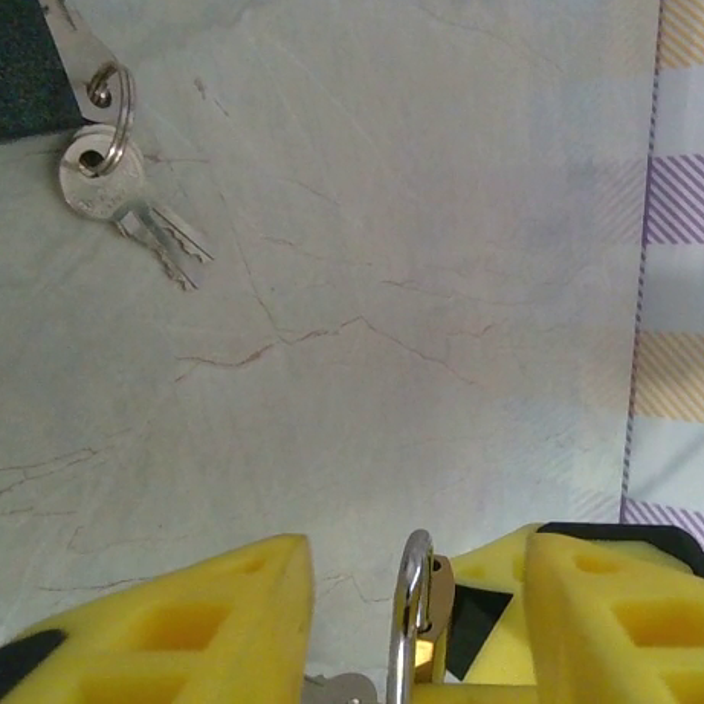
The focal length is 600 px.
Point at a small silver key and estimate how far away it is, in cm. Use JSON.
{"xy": [118, 199], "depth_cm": 12.0}
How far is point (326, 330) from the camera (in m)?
0.180
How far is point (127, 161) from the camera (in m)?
0.121
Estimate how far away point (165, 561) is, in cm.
13.8
